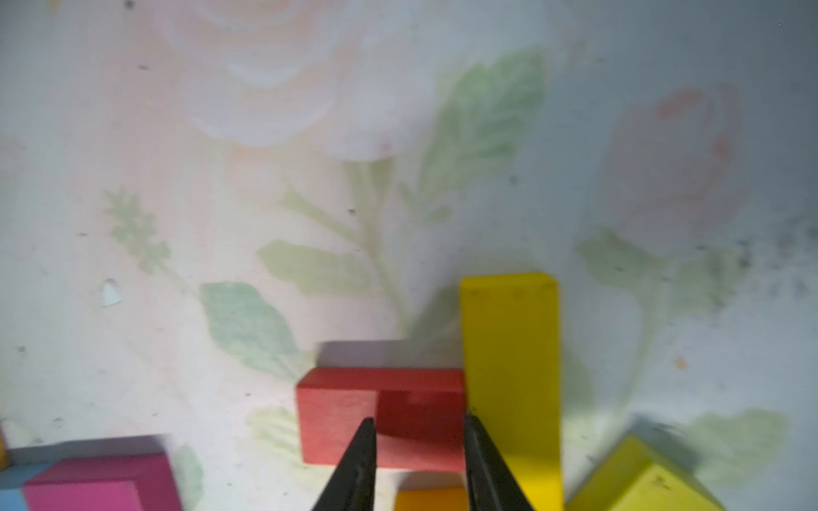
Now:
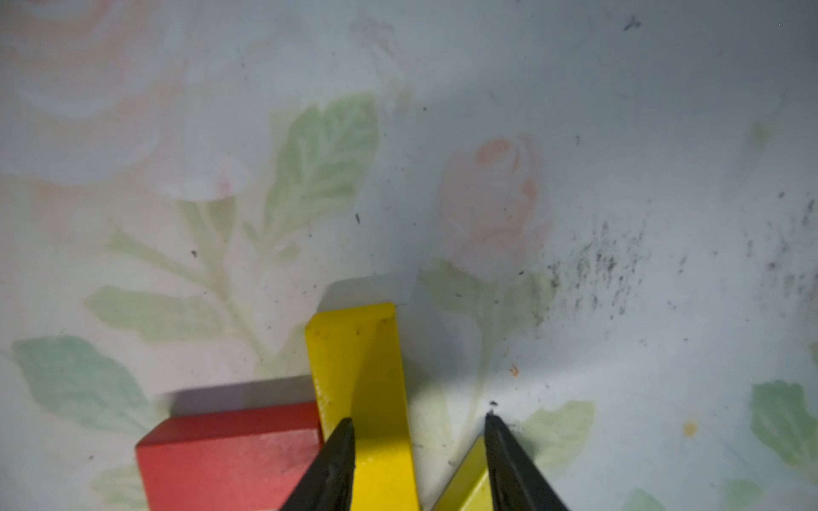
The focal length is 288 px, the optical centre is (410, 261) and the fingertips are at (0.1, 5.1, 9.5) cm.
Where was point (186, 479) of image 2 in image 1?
[335, 425]
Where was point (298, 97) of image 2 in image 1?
[465, 56]
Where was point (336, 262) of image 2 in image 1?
[485, 226]
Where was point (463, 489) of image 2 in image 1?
[610, 491]
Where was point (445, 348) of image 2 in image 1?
[595, 330]
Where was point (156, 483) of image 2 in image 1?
[310, 424]
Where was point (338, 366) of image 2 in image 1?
[491, 334]
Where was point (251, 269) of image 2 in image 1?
[401, 229]
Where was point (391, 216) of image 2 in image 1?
[549, 178]
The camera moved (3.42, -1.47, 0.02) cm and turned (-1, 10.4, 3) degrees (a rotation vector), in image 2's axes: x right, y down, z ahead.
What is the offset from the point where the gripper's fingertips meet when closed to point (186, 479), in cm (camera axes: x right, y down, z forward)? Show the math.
In image 1: (335, 425)
Lens distortion: small
With the camera's turn undone = (335, 425) rotated by (1, -10.4, -3) degrees = (286, 434)
Shift in x = 286 - 186 = 100 px
Pixels from centre = 286 - 410 = -124 px
Depth = (focal length * move right - pixels from centre * move ahead) / shift = (288 * 3.42 - (-124) * 0.02) / 100 = (984.96 - (-2.48)) / 100 = 987.44 / 100 = 9.9 cm
Right of the camera ~ -7.7 cm
Down from the camera ~ 7.0 cm
From the fingertips = (right, down, depth) - fingertips = (-7.7, 7.0, 9.9) - (0.1, 5.1, 9.5) = (-7.8, 1.9, 0.4) cm
Would the fingertips close on that exact spot? no
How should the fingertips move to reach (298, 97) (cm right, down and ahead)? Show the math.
In image 1: (465, 56)
Lens distortion: small
With the camera's turn undone = (465, 56) rotated by (1, -10.4, -3) degrees = (402, 50)
Shift in x = 402 - 298 = 104 px
Pixels from centre = 402 - 410 = -8 px
Depth = (focal length * move right - pixels from centre * move ahead) / shift = (288 * 3.42 - (-8) * 0.02) / 104 = (984.96 - (-0.16)) / 104 = 985.12 / 104 = 9.5 cm
Right of the camera ~ -3.7 cm
Down from the camera ~ -5.1 cm
From the fingertips = (right, down, depth) - fingertips = (-3.7, -5.1, 9.5) - (0.1, 5.1, 9.5) = (-3.8, -10.2, 0.0) cm
Would the fingertips close on that exact spot? no
